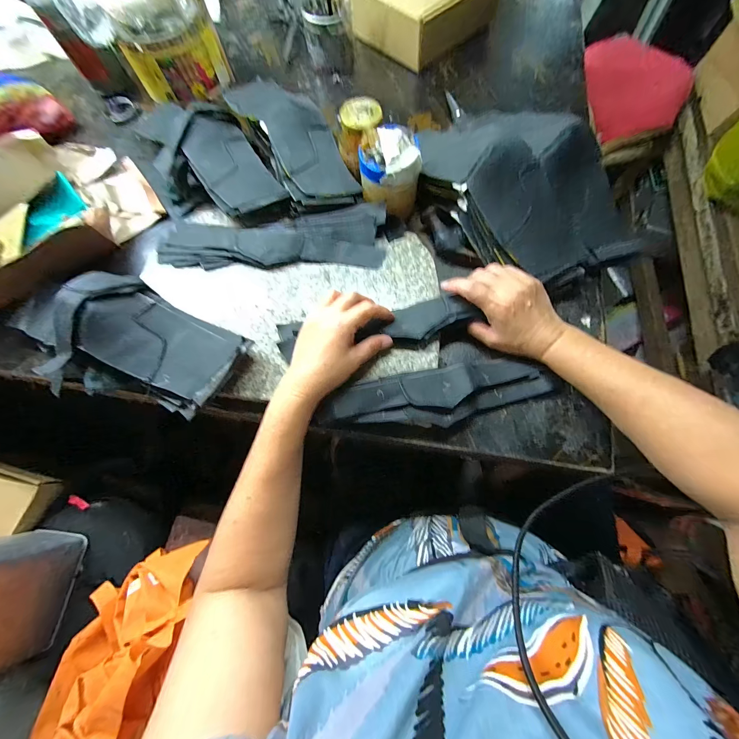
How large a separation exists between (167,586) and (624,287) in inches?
55.25

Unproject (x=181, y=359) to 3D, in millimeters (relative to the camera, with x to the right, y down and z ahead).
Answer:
(-209, -11, 349)

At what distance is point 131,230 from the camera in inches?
18.70

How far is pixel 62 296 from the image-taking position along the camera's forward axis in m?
0.333

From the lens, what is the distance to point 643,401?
0.937ft

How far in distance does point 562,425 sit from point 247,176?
520mm

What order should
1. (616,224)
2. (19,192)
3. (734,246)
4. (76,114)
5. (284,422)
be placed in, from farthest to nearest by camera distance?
(734,246) → (76,114) → (19,192) → (616,224) → (284,422)

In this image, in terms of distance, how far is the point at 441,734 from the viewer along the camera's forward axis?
17.9cm

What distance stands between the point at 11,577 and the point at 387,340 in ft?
1.903

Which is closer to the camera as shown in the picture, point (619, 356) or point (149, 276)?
point (619, 356)

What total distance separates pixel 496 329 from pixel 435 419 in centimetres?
12.5

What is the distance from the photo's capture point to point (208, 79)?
520mm

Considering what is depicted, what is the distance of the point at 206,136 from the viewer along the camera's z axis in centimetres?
44.4

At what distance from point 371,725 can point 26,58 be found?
1133 millimetres

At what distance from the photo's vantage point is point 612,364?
1.020 feet

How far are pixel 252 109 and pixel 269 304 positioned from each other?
0.983 ft

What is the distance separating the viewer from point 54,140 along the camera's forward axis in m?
0.478

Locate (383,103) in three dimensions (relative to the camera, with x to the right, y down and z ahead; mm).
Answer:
(25, -467, 549)

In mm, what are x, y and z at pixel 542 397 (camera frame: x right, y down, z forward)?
(201, 32, 365)

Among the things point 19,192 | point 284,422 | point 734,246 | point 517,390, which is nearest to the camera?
point 284,422

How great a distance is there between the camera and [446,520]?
419mm

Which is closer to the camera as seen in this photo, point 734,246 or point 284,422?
point 284,422

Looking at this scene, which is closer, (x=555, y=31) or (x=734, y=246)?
(x=555, y=31)
